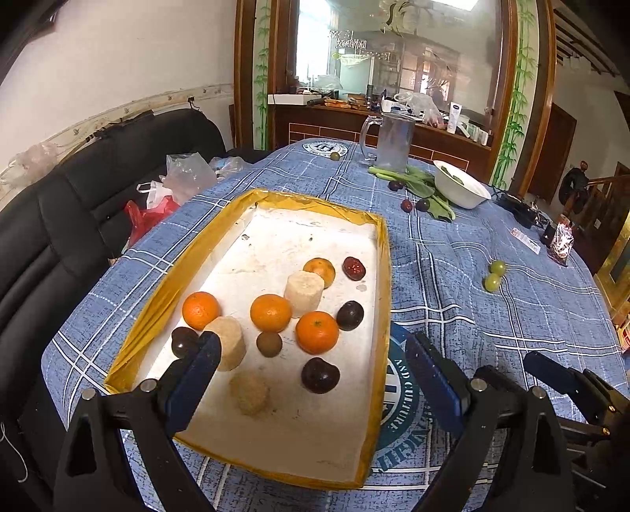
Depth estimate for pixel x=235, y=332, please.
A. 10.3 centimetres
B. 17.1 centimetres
B. 17.1 centimetres
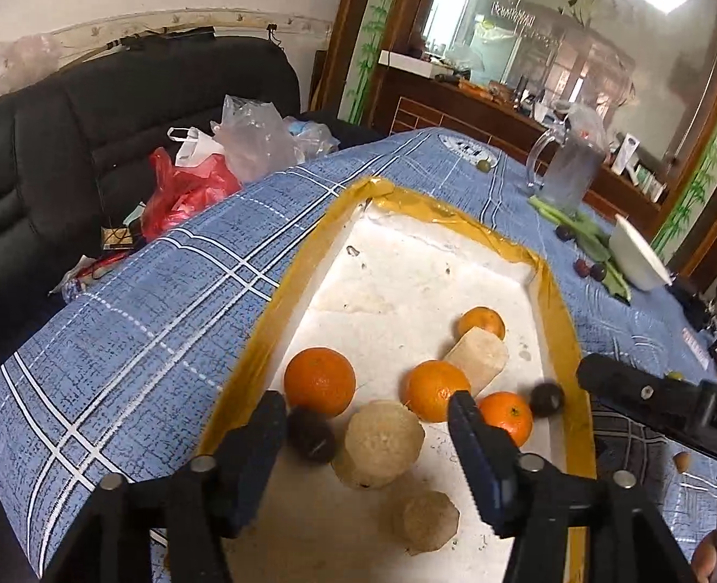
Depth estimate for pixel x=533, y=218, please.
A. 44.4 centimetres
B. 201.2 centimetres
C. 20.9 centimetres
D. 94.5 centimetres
A. 44.4 centimetres
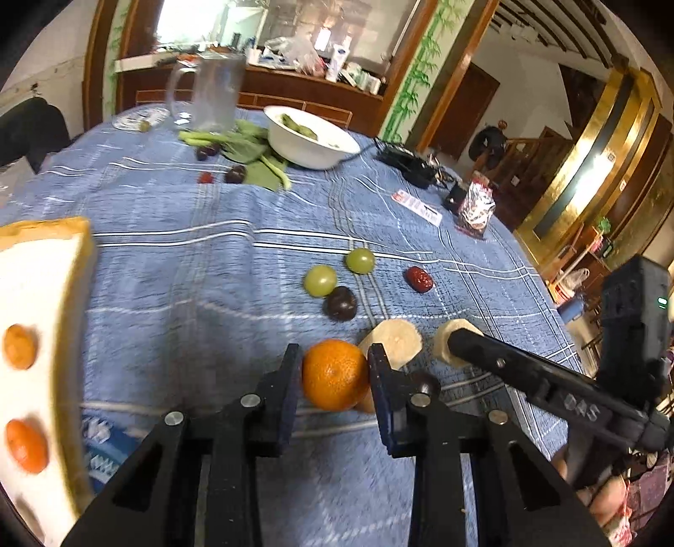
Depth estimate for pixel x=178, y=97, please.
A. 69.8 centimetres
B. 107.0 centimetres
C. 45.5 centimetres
A. 69.8 centimetres
